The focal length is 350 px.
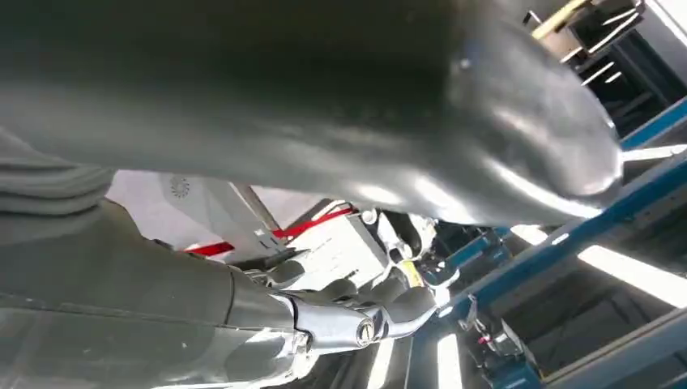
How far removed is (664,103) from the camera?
4.451 meters

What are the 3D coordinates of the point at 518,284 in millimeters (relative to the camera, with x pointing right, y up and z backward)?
(1653, -825, -3310)

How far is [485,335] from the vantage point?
1.995 m

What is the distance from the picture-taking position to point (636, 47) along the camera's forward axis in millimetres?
4514

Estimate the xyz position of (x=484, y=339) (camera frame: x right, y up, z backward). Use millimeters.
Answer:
(815, -826, -2027)

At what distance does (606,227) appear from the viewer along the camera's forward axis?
3.216 metres

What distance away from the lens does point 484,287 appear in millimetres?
3281

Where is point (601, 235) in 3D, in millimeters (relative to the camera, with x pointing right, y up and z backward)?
(2381, -353, -3209)

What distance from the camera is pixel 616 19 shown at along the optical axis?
7.713 ft

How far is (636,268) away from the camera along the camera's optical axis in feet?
7.699

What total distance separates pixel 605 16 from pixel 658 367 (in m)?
2.153

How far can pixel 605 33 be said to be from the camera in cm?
239.9

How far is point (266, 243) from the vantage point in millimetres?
1422
